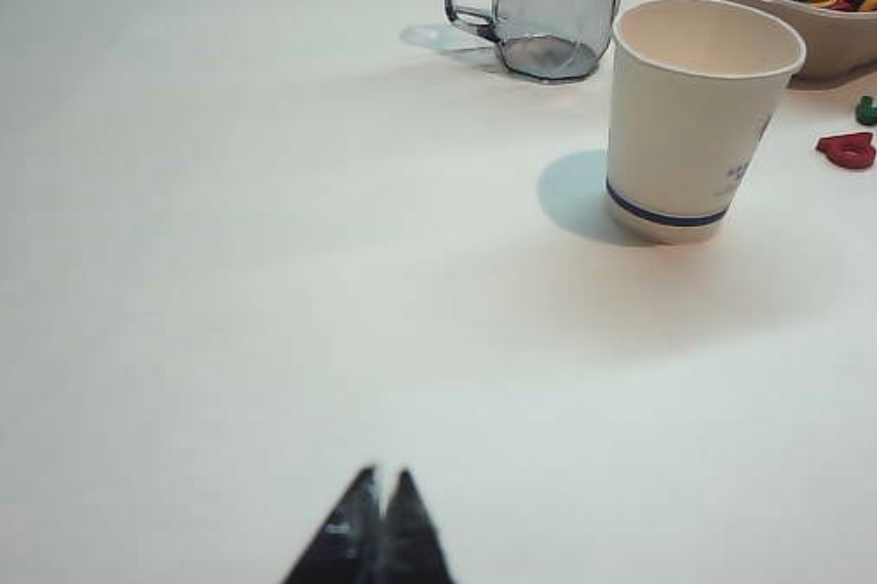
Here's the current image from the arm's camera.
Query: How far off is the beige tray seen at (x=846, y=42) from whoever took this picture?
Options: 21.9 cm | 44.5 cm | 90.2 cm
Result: 44.5 cm
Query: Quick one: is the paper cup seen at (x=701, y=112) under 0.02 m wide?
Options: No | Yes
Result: No
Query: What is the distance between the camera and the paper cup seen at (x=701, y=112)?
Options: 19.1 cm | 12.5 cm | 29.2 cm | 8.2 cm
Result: 29.2 cm
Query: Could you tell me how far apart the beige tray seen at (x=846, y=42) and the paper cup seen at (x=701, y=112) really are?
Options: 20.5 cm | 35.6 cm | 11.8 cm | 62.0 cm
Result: 20.5 cm
